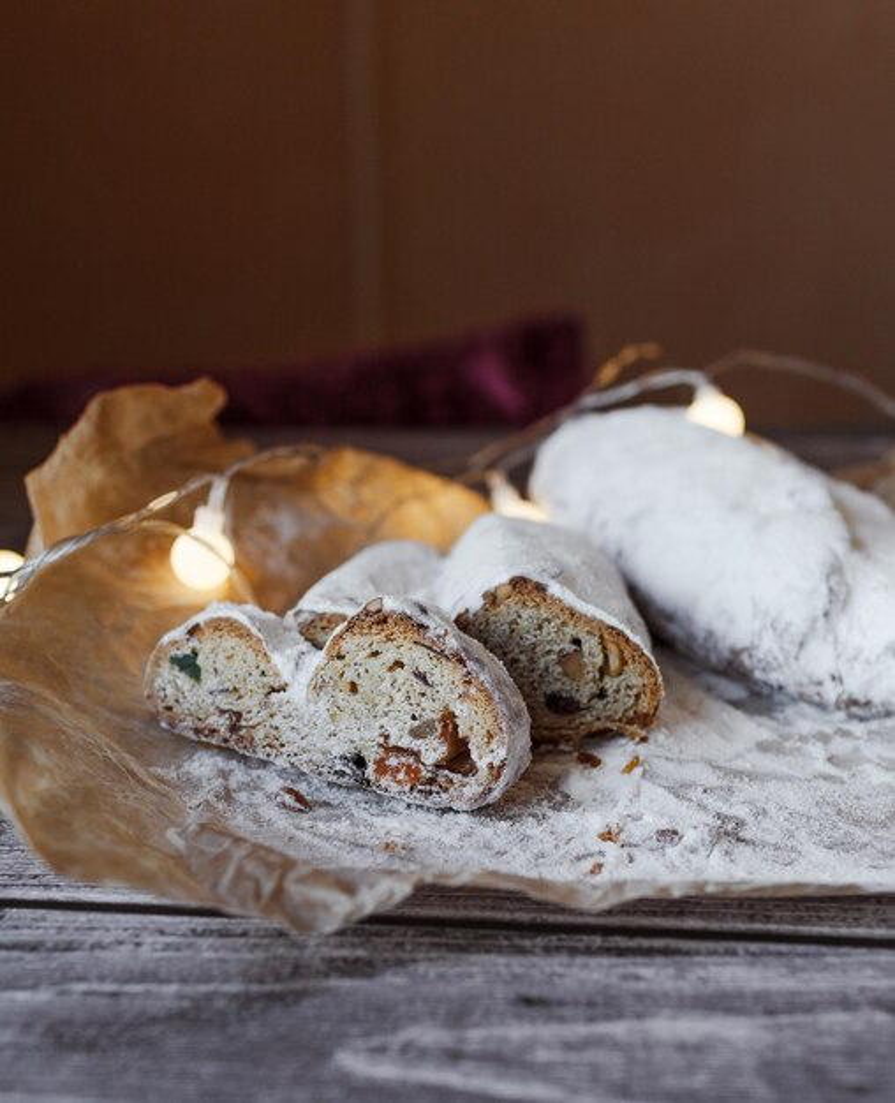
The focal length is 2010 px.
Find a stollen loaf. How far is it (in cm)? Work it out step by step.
Pixel: (347, 698)
Opposite edges: (150, 659), (527, 733)
Span in pixels = √((527 - 150)² + (733 - 659)²) = 384 px
True span ≈ 10.1 cm
Distance = focal length · true span / span in pixels = 2010 · 10.1 / 384 = 52.9 cm
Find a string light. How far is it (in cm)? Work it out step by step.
Pixel: (205, 545)
Opposite edges: (194, 589), (221, 478)
Span in pixels = √((221 - 194)² + (589 - 478)²) = 114 px
True span ≈ 3.6 cm
Distance = focal length · true span / span in pixels = 2010 · 3.6 / 114 = 63.5 cm
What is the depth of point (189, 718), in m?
0.557
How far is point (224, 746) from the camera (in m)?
0.554
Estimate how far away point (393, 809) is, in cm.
52.0
